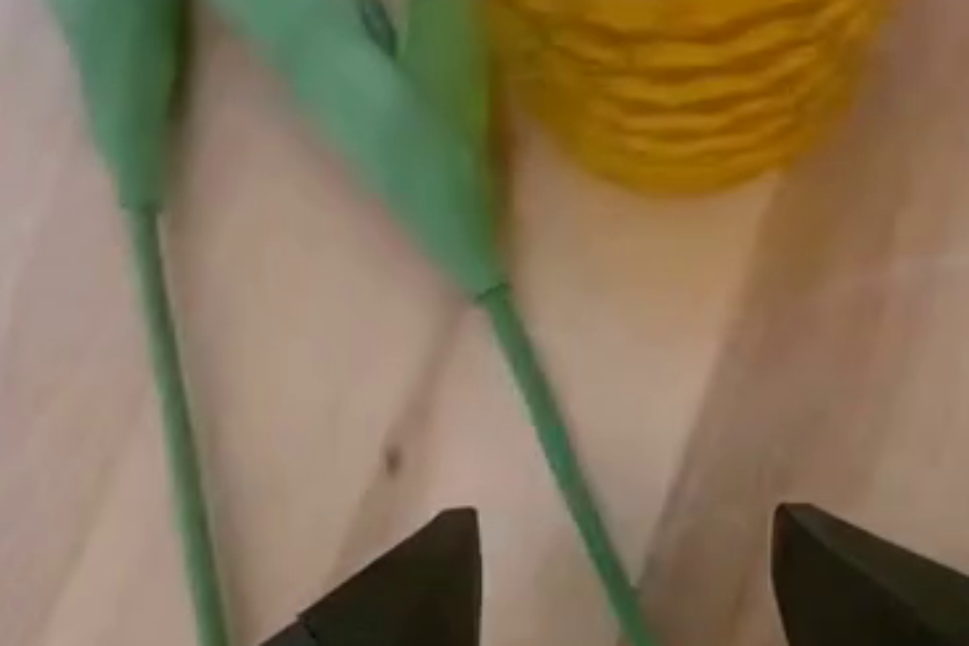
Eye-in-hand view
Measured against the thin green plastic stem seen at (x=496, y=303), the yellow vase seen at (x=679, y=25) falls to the right in the image.
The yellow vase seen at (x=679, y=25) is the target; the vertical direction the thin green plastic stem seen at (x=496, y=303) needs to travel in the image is up.
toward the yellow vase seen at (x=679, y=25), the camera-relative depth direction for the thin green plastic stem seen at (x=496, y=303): closer
